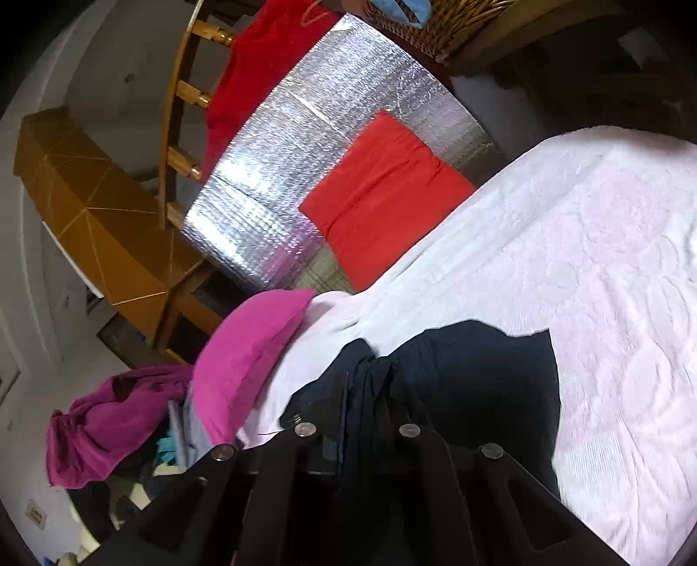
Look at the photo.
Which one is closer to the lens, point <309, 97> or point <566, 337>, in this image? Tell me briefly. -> point <566, 337>
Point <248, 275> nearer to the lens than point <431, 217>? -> no
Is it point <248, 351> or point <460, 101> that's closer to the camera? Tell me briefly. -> Point <248, 351>, it seems.
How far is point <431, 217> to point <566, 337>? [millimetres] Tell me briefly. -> Roughly 455 mm in a straight line.
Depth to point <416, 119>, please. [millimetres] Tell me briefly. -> Depth: 622 mm.
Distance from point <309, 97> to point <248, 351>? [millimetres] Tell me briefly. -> Straight line: 709 mm.
